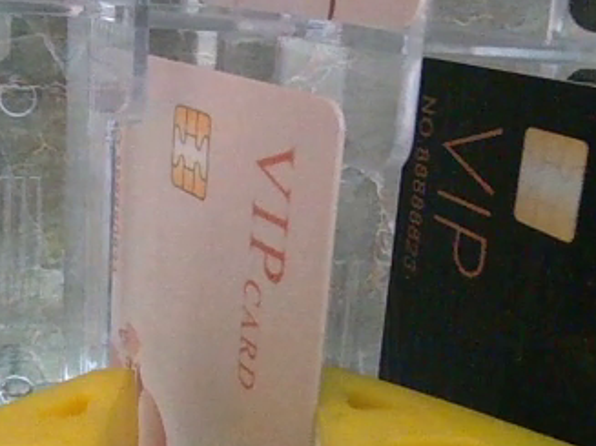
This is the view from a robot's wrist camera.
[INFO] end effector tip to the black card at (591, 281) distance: 48 millimeters.
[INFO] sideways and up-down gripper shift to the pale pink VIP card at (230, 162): 2 millimeters to the right, 33 millimeters up.
